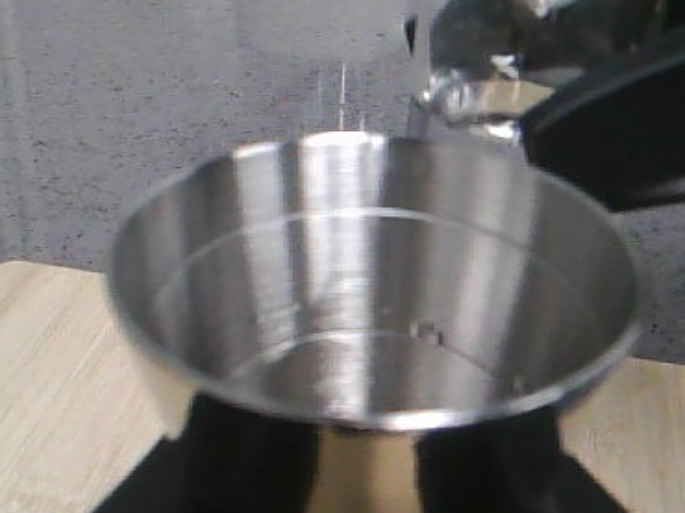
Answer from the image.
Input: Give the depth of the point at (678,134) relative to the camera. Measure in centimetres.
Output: Its depth is about 15.2 centimetres.
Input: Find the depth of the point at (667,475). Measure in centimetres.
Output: It's roughly 26.8 centimetres from the lens.
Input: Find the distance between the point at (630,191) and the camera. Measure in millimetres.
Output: 156 millimetres.
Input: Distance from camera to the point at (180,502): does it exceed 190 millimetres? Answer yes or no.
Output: no
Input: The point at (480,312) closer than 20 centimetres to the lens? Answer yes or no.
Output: yes
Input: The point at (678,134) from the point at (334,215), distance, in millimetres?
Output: Just about 78 millimetres.
